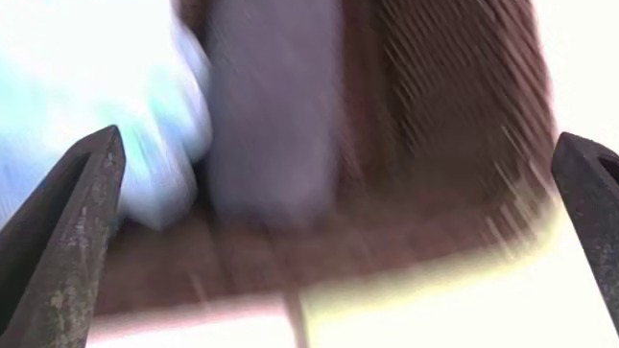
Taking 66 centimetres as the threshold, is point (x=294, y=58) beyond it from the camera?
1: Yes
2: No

2

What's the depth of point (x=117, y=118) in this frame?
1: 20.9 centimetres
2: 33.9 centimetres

1

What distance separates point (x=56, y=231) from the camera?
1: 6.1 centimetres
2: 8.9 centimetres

2

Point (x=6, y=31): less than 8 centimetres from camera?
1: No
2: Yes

1

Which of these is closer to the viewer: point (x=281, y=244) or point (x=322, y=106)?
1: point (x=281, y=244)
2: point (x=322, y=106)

1

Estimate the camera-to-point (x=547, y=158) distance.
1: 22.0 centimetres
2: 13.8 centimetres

1

